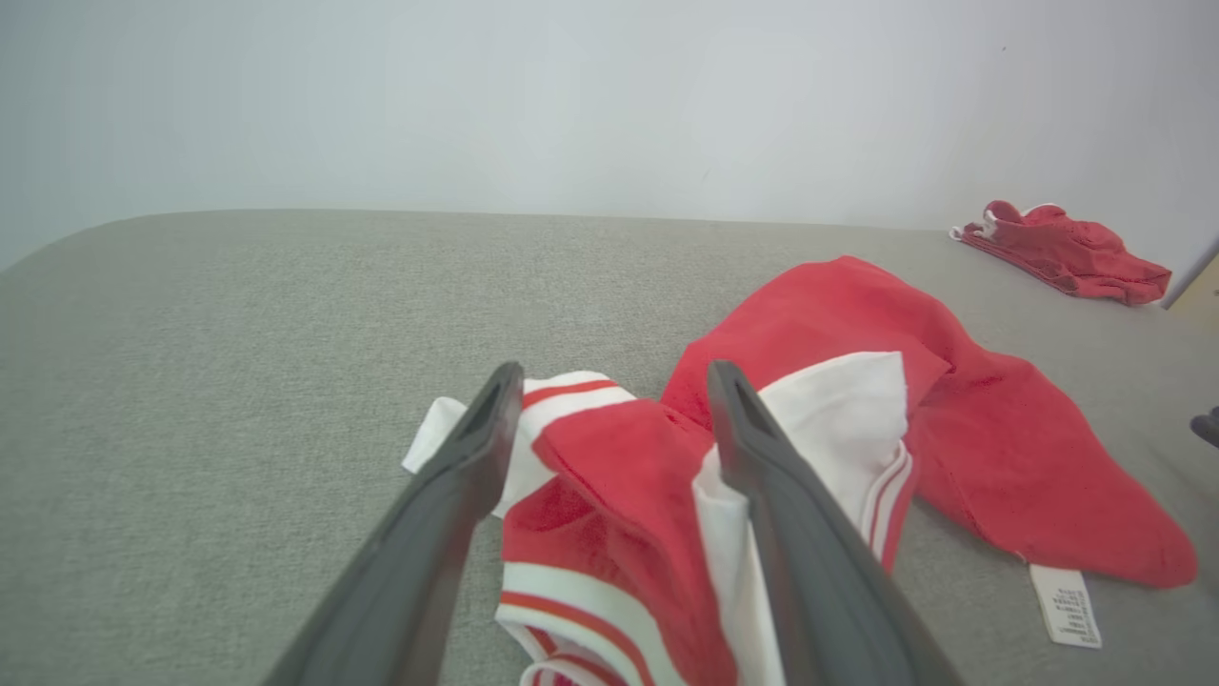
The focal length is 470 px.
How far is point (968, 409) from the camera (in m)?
0.25
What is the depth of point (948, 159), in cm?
68.4
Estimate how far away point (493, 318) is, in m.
0.27
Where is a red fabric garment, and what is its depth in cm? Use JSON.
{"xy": [1069, 251], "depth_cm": 43.2}
